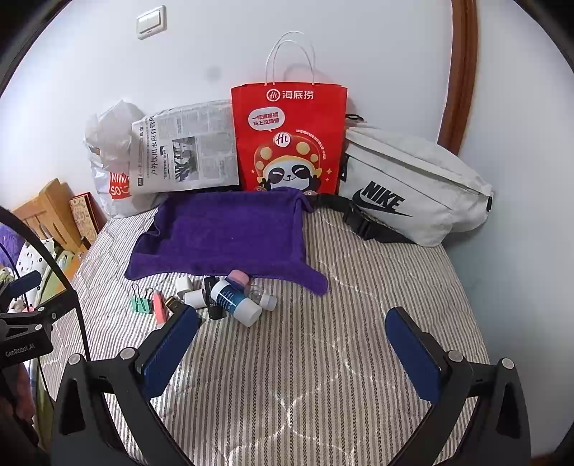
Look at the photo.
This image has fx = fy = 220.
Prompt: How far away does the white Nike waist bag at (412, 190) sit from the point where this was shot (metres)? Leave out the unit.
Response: 0.37

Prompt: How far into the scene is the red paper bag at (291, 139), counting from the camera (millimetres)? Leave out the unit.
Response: 425

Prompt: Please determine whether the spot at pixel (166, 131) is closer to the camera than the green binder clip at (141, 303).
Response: No

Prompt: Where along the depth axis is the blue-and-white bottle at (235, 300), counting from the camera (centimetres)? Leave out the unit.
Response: 30

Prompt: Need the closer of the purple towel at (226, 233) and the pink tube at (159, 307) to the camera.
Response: pink tube

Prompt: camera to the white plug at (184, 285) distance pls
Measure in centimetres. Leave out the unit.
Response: 33

